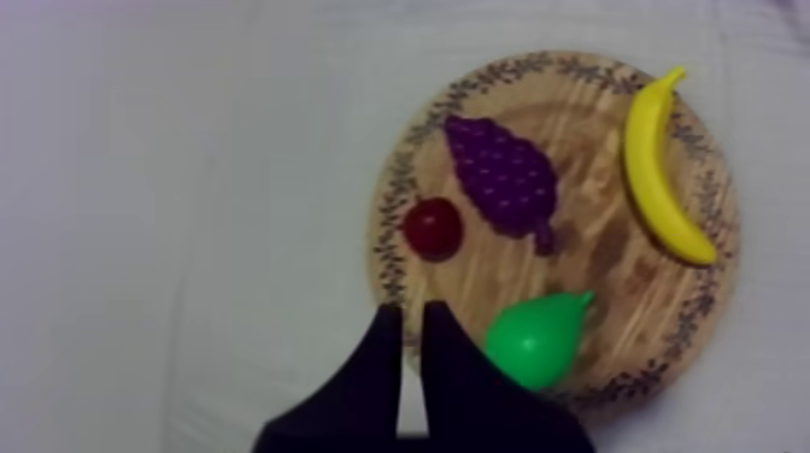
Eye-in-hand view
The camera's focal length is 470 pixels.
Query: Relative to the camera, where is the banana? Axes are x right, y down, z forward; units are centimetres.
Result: (20.5, 0.0, 30.8)
